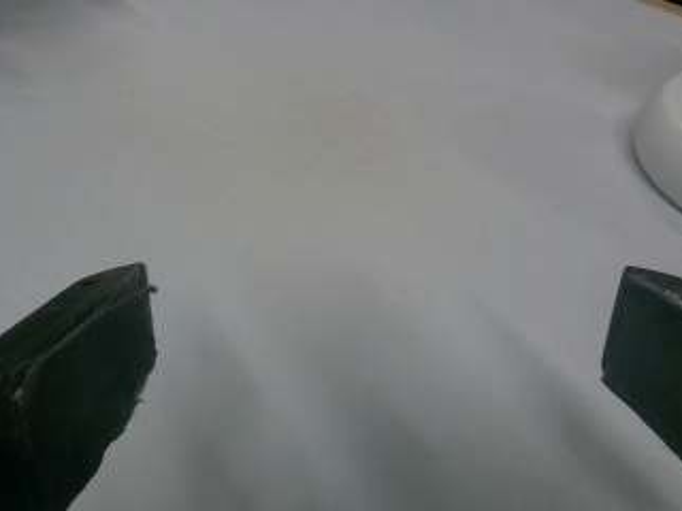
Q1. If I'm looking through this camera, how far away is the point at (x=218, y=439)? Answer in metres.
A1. Approx. 0.128 metres.

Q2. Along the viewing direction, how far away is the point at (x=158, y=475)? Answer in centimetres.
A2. Approx. 12.0 centimetres.

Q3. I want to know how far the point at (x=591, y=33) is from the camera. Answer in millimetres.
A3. Approx. 336 millimetres.

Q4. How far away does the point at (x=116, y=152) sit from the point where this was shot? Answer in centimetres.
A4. Approx. 20.8 centimetres.

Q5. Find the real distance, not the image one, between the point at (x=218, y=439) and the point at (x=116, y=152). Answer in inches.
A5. Approx. 5.7 inches.

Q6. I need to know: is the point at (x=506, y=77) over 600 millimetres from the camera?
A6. No.

